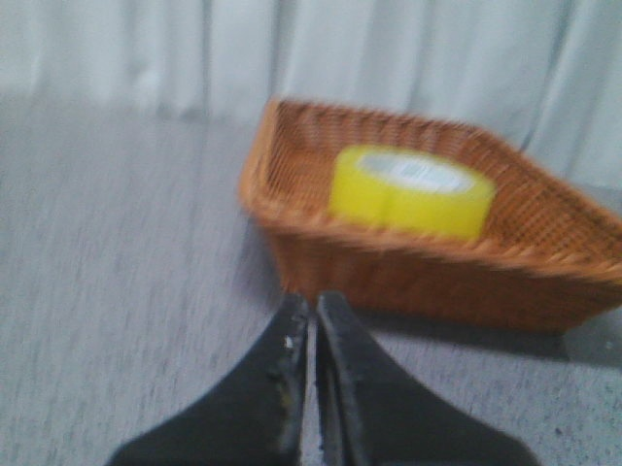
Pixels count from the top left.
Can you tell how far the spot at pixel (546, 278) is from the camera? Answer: I'd estimate 22.8 cm.
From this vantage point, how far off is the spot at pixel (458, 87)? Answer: The spot at pixel (458, 87) sits about 62.6 cm away.
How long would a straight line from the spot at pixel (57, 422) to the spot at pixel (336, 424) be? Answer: approx 14.5 cm
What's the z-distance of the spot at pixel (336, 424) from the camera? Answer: I'd say 7.6 cm.
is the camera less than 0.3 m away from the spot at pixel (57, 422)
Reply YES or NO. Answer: YES
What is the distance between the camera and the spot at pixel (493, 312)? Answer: About 26.2 cm from the camera.
